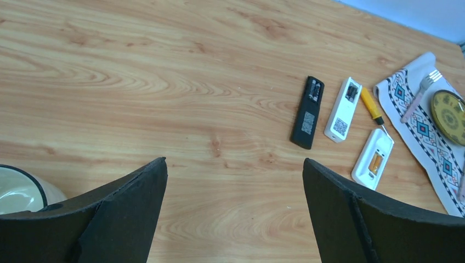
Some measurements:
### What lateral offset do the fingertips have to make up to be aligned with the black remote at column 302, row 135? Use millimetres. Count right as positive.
113

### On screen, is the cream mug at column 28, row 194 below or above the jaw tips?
below

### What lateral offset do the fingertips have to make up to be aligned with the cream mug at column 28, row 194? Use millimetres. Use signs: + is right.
-176

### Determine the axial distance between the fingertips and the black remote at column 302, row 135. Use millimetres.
170

